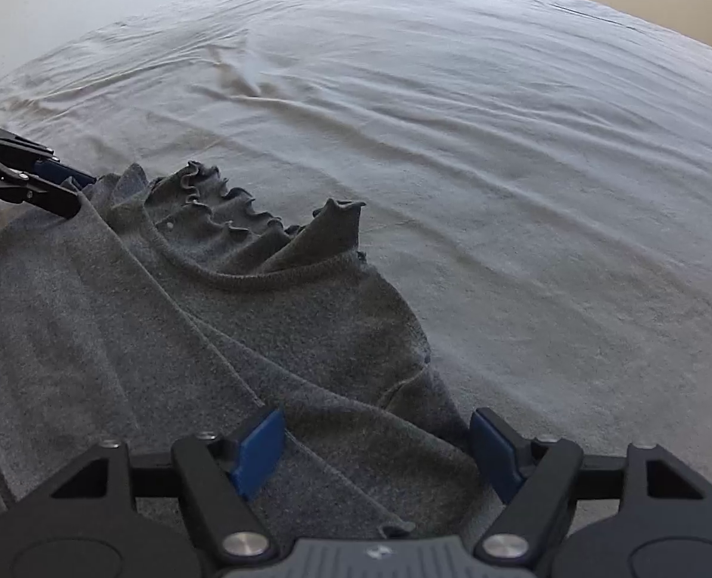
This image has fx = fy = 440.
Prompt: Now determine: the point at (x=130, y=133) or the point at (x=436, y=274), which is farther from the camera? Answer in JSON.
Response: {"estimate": "point at (x=130, y=133)"}

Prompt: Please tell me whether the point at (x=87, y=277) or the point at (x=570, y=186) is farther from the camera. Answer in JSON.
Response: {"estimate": "point at (x=570, y=186)"}

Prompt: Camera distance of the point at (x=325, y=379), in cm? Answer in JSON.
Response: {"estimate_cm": 17}

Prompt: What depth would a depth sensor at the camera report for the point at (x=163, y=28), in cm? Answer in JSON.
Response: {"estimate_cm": 72}

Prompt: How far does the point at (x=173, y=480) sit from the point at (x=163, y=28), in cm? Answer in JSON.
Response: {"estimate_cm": 92}

